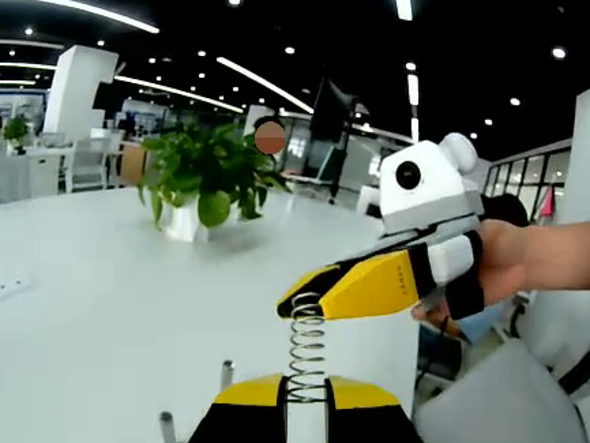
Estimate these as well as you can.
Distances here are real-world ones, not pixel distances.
From point [319, 206] to point [188, 105] it is 5.53 m.
In the real scene, point [108, 45] and point [536, 344] are separated by 7.72 m, point to point.
In this image, the depth of point [59, 196] is roughly 0.79 m.
